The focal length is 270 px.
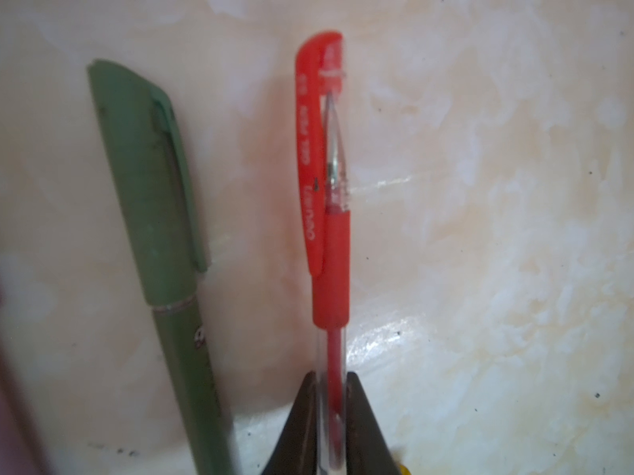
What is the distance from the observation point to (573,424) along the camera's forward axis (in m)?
0.133

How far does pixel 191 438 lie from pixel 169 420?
12 millimetres

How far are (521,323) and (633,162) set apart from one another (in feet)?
0.294

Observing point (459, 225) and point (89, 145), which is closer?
point (89, 145)

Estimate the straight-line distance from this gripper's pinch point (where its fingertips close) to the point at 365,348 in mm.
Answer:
19

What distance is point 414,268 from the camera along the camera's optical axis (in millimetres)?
102

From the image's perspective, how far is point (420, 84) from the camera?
9.2 cm

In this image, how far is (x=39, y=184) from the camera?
0.076m

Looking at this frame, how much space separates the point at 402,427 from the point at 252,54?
14.2 cm

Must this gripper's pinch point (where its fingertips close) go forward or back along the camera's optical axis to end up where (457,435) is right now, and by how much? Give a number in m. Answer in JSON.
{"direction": "forward", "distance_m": 0.024}

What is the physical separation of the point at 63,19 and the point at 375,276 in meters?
0.114

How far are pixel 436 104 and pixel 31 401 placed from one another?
15.7cm

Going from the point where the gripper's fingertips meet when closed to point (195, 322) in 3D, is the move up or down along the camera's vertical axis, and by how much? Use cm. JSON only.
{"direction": "up", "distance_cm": 2.5}

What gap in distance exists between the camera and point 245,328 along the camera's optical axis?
0.093 m

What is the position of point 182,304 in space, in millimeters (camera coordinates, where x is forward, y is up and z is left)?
(78, -18, 38)

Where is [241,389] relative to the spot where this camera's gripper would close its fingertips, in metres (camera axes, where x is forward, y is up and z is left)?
(0.001, -0.001, 0.031)

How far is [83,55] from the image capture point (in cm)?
7.4

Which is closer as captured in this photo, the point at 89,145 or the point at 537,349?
the point at 89,145

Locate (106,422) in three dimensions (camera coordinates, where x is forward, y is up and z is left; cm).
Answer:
(8.9, -5.5, 6.6)

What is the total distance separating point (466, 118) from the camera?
9.7 centimetres

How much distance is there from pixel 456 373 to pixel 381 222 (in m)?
0.073

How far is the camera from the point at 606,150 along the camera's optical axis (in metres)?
0.112

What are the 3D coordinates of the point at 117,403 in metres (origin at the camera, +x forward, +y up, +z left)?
(0.089, -0.049, 0.063)

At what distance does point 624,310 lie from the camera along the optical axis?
0.424 ft

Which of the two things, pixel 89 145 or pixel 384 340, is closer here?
pixel 89 145
